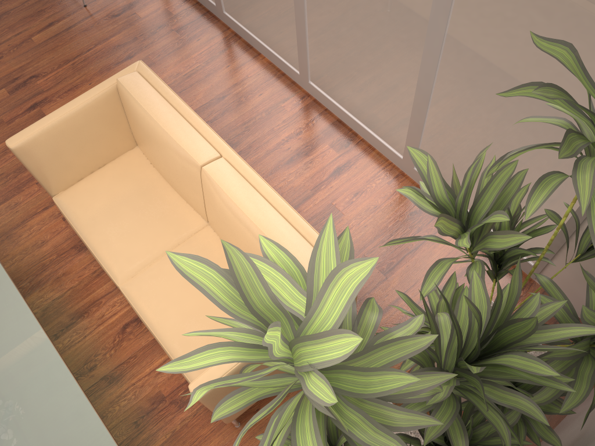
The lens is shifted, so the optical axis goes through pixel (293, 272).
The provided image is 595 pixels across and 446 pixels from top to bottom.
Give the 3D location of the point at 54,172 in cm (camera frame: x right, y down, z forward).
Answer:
(-135, -57, 290)

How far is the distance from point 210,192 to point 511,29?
147 cm

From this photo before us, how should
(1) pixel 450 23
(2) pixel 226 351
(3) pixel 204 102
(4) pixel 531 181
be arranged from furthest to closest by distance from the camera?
(3) pixel 204 102, (4) pixel 531 181, (1) pixel 450 23, (2) pixel 226 351

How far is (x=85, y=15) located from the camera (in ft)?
14.1

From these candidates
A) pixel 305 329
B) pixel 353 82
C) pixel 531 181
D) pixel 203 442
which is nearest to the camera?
pixel 305 329

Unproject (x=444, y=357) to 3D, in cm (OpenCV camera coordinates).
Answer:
(52, 30, 179)

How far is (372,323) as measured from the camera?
134cm

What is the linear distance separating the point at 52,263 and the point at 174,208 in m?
0.99

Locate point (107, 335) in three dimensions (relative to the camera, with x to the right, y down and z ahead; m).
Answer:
(-1.10, 0.37, 3.02)

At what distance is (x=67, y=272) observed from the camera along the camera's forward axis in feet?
10.6

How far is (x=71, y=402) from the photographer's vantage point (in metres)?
2.29

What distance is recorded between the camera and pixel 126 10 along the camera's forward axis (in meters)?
4.27

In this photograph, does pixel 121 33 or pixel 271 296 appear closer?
pixel 271 296

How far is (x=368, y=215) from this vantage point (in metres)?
3.25

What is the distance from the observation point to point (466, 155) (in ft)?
9.06

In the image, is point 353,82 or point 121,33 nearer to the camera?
point 353,82

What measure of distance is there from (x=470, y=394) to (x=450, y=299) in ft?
1.93

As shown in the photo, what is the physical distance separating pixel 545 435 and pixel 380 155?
212 cm

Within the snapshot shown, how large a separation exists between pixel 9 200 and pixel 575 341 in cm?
347

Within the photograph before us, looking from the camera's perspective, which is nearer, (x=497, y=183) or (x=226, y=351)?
(x=226, y=351)

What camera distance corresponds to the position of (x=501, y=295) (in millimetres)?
1459

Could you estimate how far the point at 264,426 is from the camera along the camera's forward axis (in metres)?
2.73

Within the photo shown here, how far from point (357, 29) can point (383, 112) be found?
51 cm
